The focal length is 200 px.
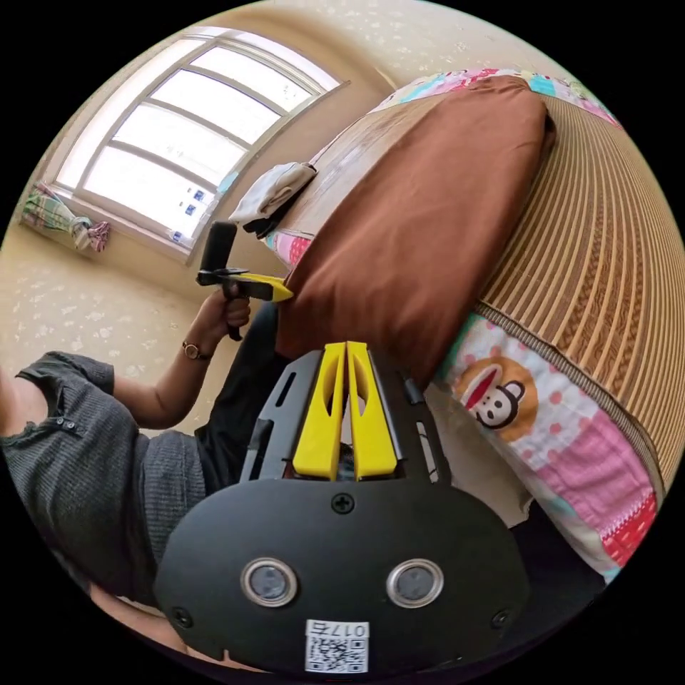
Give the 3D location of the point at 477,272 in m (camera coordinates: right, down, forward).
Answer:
(0.100, -0.056, 0.120)

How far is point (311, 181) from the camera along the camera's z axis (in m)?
0.55

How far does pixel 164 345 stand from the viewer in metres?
0.79

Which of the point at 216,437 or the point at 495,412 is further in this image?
the point at 216,437

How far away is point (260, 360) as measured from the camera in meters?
0.32

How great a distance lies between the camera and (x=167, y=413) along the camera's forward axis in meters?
0.27

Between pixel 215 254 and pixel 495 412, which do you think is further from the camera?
pixel 215 254

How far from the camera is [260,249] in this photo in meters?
1.35

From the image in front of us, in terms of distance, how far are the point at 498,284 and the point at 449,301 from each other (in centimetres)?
4.3

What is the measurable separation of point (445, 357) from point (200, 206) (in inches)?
67.01

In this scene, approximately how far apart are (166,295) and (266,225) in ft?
3.78

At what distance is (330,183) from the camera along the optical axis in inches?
16.60

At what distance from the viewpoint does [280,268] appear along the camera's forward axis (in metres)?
1.48

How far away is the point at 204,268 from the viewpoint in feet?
0.80

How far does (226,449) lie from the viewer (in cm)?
25.6

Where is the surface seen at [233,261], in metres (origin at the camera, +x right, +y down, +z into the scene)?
(-0.856, -0.697, 1.348)

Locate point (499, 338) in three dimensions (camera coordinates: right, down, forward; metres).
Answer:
(0.109, -0.008, 0.112)

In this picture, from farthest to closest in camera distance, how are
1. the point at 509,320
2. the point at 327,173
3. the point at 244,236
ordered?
the point at 244,236 > the point at 327,173 > the point at 509,320

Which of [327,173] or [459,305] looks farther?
[327,173]

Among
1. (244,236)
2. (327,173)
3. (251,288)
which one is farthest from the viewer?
(244,236)

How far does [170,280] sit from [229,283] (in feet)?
5.04

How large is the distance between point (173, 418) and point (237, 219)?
66.6cm

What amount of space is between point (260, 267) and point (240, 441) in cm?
150.4
